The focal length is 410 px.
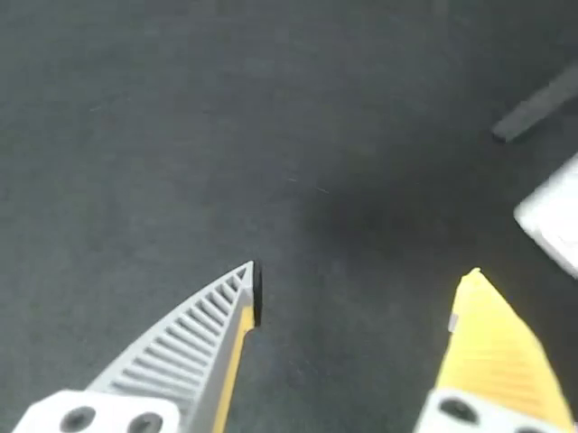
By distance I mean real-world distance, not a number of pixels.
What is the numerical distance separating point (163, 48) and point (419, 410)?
0.555 ft

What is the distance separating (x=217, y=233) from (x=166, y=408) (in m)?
0.090

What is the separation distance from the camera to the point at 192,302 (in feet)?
0.342

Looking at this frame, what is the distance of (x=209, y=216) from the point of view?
0.513ft

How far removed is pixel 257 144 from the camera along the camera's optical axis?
0.151 metres

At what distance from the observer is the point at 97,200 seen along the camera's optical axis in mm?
159

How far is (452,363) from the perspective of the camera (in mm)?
82

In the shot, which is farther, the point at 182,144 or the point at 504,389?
the point at 182,144

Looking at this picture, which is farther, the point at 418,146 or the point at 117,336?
the point at 117,336

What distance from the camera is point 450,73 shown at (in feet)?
0.467

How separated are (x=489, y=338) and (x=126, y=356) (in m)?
0.077

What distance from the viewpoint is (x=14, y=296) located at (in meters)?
0.169

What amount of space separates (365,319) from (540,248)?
6.8cm

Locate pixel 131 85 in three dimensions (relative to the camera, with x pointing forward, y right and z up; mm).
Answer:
(151, -54, 46)

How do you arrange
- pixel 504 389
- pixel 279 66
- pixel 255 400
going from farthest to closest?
1. pixel 255 400
2. pixel 279 66
3. pixel 504 389

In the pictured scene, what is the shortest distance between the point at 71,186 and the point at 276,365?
10.7cm

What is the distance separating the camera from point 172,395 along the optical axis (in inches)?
3.09

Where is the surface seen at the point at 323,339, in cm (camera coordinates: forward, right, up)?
(16.1, 1.7, -5.0)

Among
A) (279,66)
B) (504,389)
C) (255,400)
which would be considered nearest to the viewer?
(504,389)

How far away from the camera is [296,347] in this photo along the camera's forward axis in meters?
0.163

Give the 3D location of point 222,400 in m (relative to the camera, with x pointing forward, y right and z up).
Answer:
(0.092, -0.013, -0.042)

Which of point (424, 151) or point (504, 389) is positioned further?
point (424, 151)
